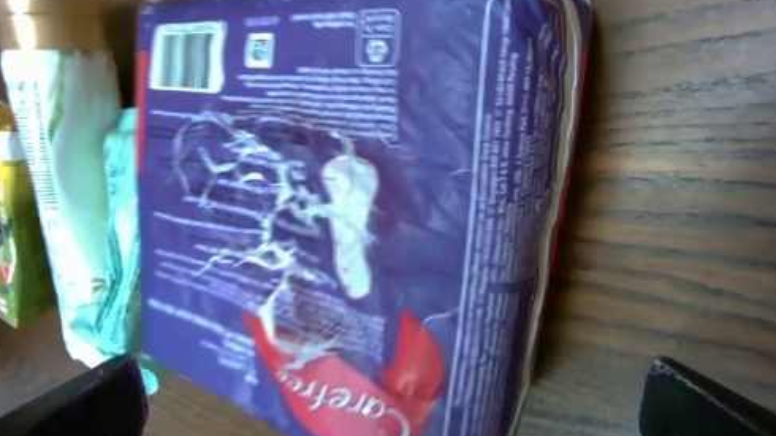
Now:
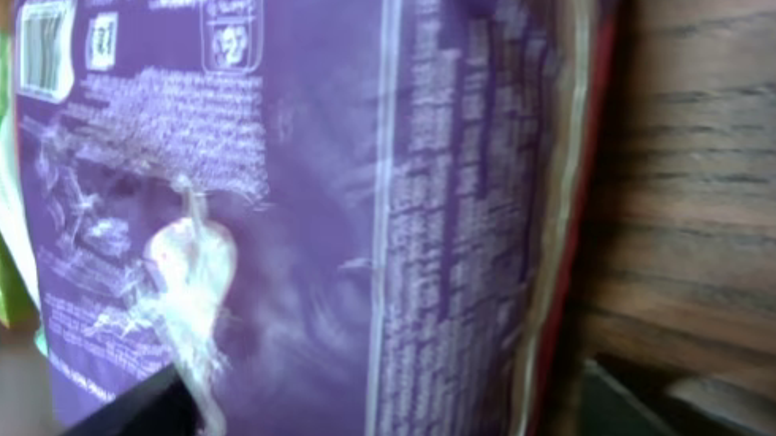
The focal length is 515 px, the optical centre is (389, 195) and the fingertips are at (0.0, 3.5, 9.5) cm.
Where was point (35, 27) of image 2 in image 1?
[178, 42]
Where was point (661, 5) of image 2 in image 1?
[614, 38]
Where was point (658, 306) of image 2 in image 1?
[616, 230]
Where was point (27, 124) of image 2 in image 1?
[167, 113]
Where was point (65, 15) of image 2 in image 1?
[216, 33]
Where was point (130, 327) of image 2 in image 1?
[247, 258]
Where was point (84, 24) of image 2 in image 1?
[241, 39]
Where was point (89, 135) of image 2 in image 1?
[251, 112]
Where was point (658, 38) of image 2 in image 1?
[613, 59]
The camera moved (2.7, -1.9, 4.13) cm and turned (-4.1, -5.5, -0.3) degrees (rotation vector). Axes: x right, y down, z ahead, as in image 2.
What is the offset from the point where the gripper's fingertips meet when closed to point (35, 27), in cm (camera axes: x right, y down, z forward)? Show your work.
Same point in image 1: (178, 42)
Lens distortion: small
Corrected for the turn = (178, 42) rotated by (4.1, 5.5, 0.3) degrees = (230, 6)
Parallax in x = 230 - 35 = 195 px
Pixels from centre = 230 - 389 = -159 px
Depth = (focal length * move right - pixels from centre * move ahead) / parallax = (515 * 2.7 - (-159) * 4.13) / 195 = (1390.5 - (-656.67)) / 195 = 2047.17 / 195 = 10.5 cm
Right of the camera = (x - centre x) * depth / focal length = (35 - 389) * 10.5 / 515 = -7.2 cm
Down from the camera = (y - centre y) * depth / focal length = (27 - 195) * 10.5 / 515 = -3.4 cm
From the fingertips = (right, down, depth) - fingertips = (-7.2, -3.4, 10.5) - (0.0, 3.5, 9.5) = (-7.2, -6.9, 1.0) cm
Between the fingers? no
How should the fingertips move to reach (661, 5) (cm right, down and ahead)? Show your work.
Same point in image 1: (614, 38)
Lens distortion: small
Corrected for the turn = (614, 38) rotated by (4.1, 5.5, 0.3) degrees = (683, -11)
Parallax in x = 683 - 661 = 22 px
Pixels from centre = 683 - 389 = 294 px
Depth = (focal length * move right - pixels from centre * move ahead) / parallax = (515 * 2.7 - 294 * 4.13) / 22 = (1390.5 - 1214.22) / 22 = 176.28 / 22 = 8.0 cm
Right of the camera = (x - centre x) * depth / focal length = (661 - 389) * 8.0 / 515 = 4.2 cm
Down from the camera = (y - centre y) * depth / focal length = (5 - 195) * 8.0 / 515 = -3.0 cm
From the fingertips = (right, down, depth) - fingertips = (4.2, -3.0, 8.0) - (0.0, 3.5, 9.5) = (4.2, -6.5, -1.5) cm
Between the fingers? no
